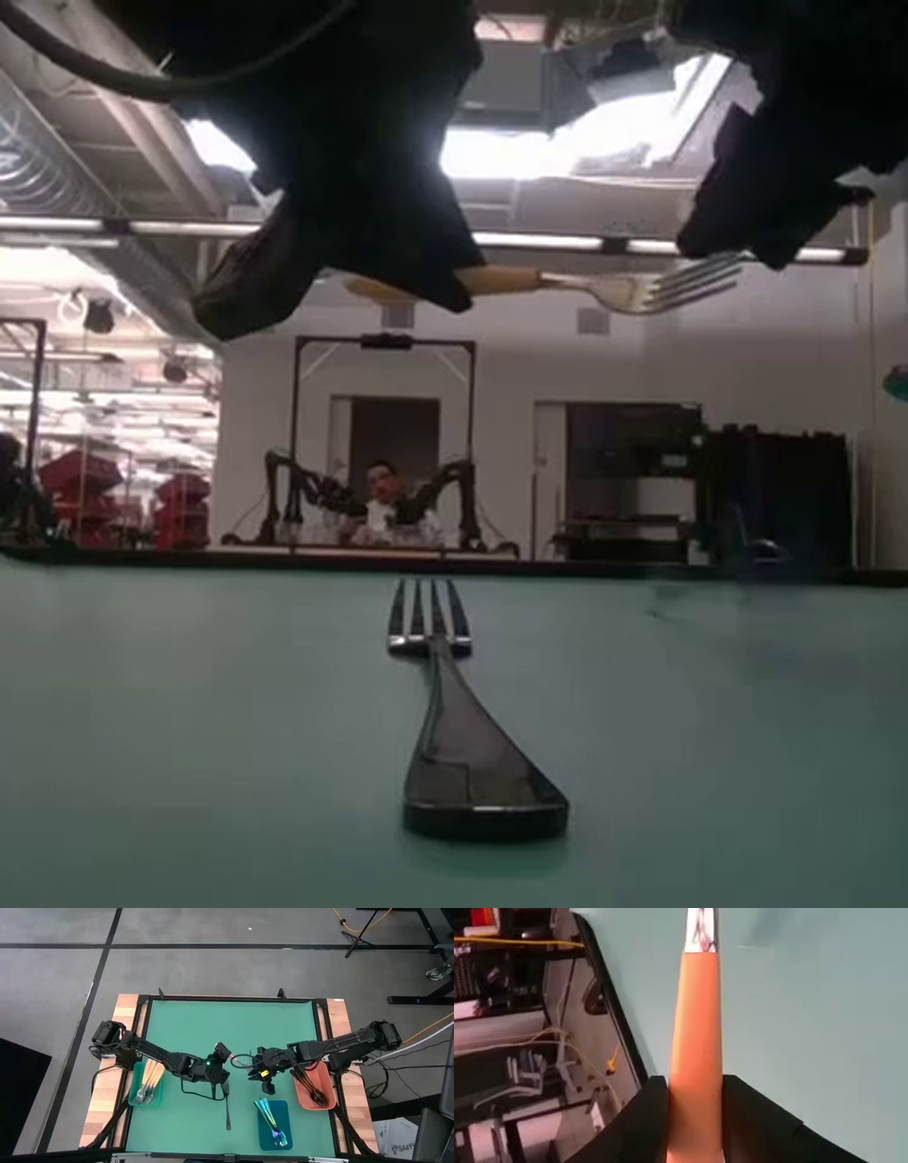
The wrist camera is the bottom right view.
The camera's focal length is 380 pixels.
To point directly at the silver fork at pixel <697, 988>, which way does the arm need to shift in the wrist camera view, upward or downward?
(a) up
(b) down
(a)
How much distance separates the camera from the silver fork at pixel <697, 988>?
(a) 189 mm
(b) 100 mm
(b)
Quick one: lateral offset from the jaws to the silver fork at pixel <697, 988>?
right by 1 mm
